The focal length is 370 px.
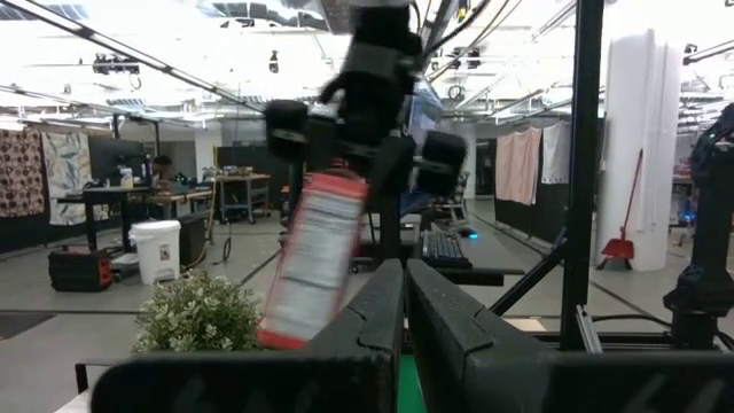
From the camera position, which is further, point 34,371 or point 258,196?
point 258,196

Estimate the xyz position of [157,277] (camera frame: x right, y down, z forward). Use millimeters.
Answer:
(-2116, 665, 3675)

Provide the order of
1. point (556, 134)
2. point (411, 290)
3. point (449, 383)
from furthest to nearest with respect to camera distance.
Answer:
point (556, 134), point (411, 290), point (449, 383)

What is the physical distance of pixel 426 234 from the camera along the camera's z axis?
147.6 cm

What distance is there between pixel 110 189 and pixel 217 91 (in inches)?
80.15

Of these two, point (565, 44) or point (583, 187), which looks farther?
point (565, 44)

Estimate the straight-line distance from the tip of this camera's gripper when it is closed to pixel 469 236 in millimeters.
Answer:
1581

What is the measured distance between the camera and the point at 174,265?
3.80 metres

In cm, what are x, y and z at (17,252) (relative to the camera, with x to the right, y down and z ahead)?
(-442.8, 53.6, 462.5)

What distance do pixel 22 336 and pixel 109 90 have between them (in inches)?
149.78

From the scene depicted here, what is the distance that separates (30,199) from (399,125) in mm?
6463

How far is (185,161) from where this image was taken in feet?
17.74

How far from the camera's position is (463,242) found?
148.5cm

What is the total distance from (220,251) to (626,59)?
4.93 metres

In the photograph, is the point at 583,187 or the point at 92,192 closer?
the point at 583,187

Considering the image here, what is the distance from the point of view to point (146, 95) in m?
5.19

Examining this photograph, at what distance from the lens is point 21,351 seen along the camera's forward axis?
7.716ft

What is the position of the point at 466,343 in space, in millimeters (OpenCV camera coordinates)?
(16, 22, 60)

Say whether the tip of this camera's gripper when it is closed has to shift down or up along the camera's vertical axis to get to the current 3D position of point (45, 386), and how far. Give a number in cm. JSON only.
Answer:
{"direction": "down", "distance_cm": 93.2}

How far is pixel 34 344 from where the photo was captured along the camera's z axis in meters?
2.44

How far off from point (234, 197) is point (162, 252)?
2.18 m

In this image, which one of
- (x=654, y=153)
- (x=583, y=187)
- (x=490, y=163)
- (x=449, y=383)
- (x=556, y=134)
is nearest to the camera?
(x=449, y=383)

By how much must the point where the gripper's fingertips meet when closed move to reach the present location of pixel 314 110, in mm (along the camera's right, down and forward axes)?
(-61, -110, 232)

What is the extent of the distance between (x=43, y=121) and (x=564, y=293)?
679.3cm

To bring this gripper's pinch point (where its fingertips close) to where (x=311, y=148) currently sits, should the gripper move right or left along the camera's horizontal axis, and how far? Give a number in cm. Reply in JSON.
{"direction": "left", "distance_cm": 6.3}

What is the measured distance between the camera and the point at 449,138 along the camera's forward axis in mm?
330

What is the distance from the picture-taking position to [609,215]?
3820mm
